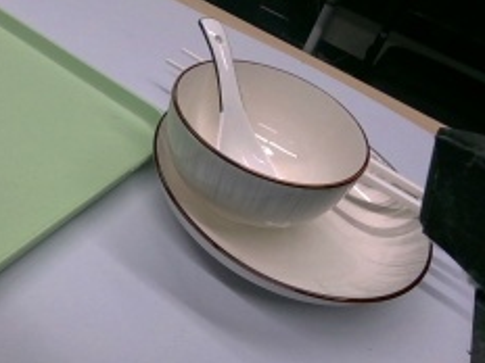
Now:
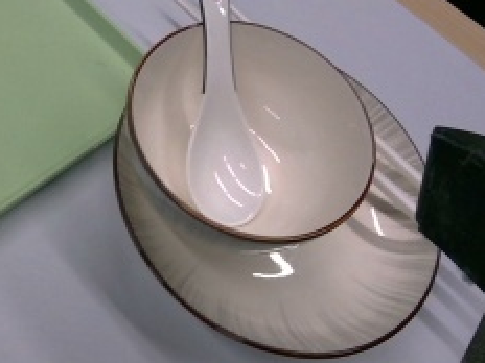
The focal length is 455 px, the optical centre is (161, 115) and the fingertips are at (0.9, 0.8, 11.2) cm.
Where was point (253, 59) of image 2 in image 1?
[251, 90]
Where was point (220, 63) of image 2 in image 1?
[230, 89]
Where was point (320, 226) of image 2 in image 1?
[330, 182]
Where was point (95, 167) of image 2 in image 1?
[129, 191]
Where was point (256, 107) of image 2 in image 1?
[257, 125]
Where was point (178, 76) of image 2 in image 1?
[199, 100]
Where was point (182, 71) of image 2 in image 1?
[201, 97]
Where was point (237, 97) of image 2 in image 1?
[246, 114]
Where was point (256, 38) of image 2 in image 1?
[251, 72]
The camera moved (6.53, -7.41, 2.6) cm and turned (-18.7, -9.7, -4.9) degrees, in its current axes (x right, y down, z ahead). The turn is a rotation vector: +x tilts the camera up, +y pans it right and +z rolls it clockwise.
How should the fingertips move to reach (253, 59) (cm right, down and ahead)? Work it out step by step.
In image 1: (251, 90)
Lens distortion: small
With the camera's turn undone = (251, 90) rotated by (18.7, 9.7, 4.9) degrees = (354, -60)
Parallax in y = -60 − 59 = -119 px
Pixels from centre = -60 − 115 = -175 px
Depth = (focal length × move down − pixels from centre × move ahead) / parallax = (455 × (-7.41) − (-175) × 2.6) / (-119) = (-3371.55 − (-455)) / (-119) = -2916.55 / (-119) = 24.5 cm
Right of the camera = (x − centre x) × depth / focal length = (253 − 161) × 24.5 / 455 = 5.0 cm
Down from the camera = (y − centre y) × depth / focal length = (59 − 115) × 24.5 / 455 = -3.0 cm
From the fingertips = (right, down, depth) − fingertips = (5.0, -3.0, 24.5) − (0.9, 0.8, 11.2) = (4.1, -3.8, 13.3) cm
Between the fingers? no
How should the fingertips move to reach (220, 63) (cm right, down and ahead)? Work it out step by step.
In image 1: (230, 89)
Lens distortion: small
With the camera's turn undone = (230, 89) rotated by (18.7, 9.7, 4.9) degrees = (330, -63)
Parallax in y = -63 − 63 = -126 px
Pixels from centre = -63 − 115 = -178 px
Depth = (focal length × move down − pixels from centre × move ahead) / parallax = (455 × (-7.41) − (-178) × 2.6) / (-126) = (-3371.55 − (-462.8)) / (-126) = -2908.75 / (-126) = 23.1 cm
Right of the camera = (x − centre x) × depth / focal length = (220 − 161) × 23.1 / 455 = 3.0 cm
Down from the camera = (y − centre y) × depth / focal length = (63 − 115) × 23.1 / 455 = -2.6 cm
From the fingertips = (right, down, depth) − fingertips = (3.0, -2.6, 23.1) − (0.9, 0.8, 11.2) = (2.1, -3.4, 11.9) cm
Between the fingers? no
